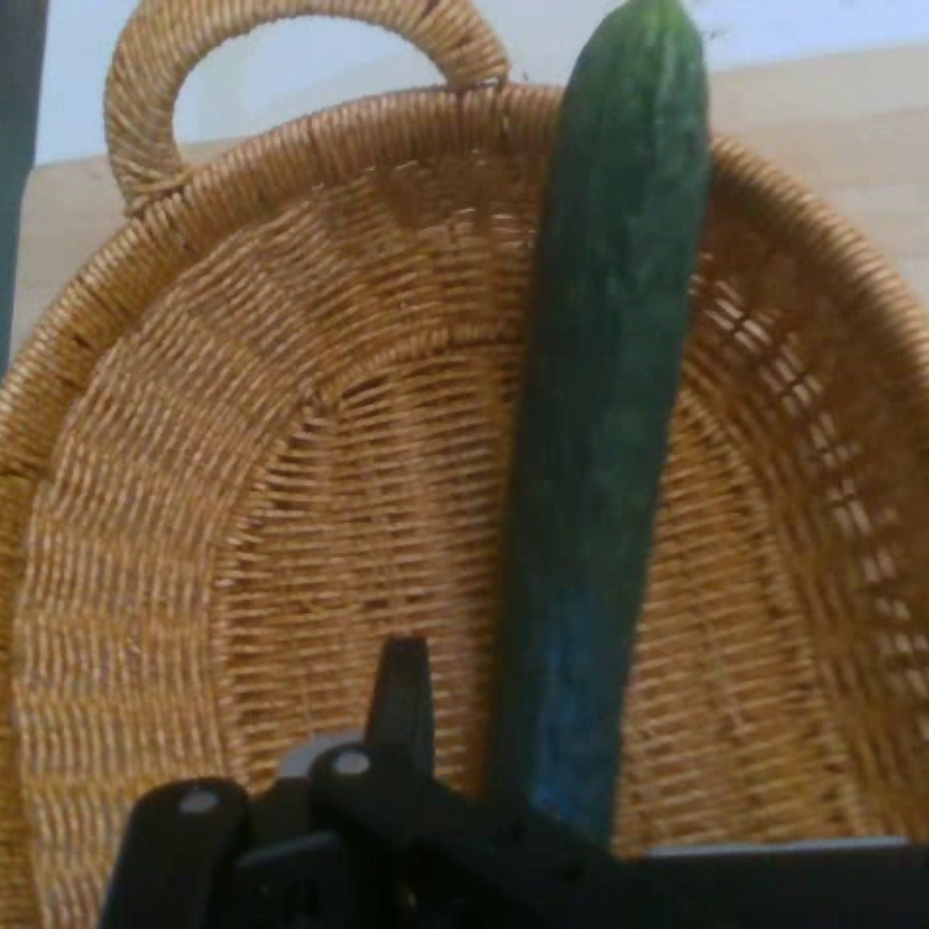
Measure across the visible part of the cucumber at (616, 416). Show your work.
Real span ≈ 3.6 cm
Edges: (519, 402), (669, 425)
Span in the image = √((669 − 519)² + (425 − 402)²) = 152 px
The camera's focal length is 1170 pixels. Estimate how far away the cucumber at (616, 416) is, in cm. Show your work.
Distance = focal length × real span / span in the image = 1170 × 3.6 / 152 = 27.7 cm
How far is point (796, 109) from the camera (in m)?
0.365
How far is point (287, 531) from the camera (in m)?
0.357
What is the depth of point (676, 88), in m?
0.260
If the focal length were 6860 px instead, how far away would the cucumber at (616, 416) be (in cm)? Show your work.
Distance = focal length × real span / span in the image = 6860 × 3.6 / 152 = 162.5 cm
